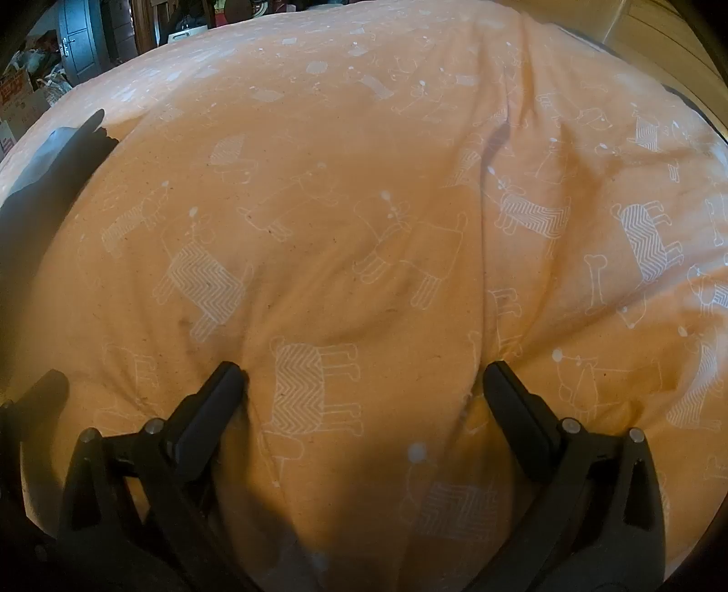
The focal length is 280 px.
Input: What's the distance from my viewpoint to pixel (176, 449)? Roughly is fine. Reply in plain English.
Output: It's about 62 mm away.
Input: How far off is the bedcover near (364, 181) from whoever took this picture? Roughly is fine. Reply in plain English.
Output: It's 135 mm away.
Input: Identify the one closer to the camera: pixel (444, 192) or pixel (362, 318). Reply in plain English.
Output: That's pixel (362, 318).
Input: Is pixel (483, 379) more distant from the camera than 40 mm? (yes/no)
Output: Yes
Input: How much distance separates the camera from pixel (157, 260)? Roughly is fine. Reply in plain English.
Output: The camera is 105 mm from pixel (157, 260).
